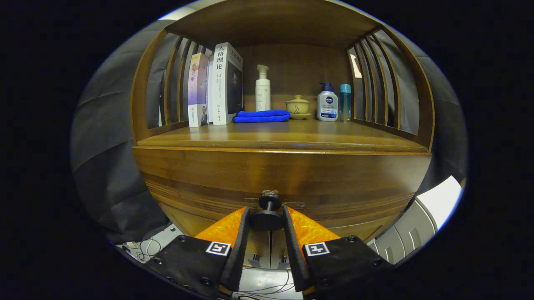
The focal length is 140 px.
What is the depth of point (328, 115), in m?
0.360
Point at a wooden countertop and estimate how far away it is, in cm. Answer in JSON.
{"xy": [292, 136], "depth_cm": 16.6}
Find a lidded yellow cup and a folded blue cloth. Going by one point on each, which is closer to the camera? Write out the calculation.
Lidded yellow cup: pixel (297, 106), depth ≈ 35.8 cm
Folded blue cloth: pixel (262, 116), depth ≈ 31.5 cm
Comparison: 31.5 < 35.8
Answer: folded blue cloth
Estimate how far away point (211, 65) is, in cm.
25.5
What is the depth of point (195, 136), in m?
0.176
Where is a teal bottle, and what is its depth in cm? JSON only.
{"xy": [345, 102], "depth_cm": 34.2}
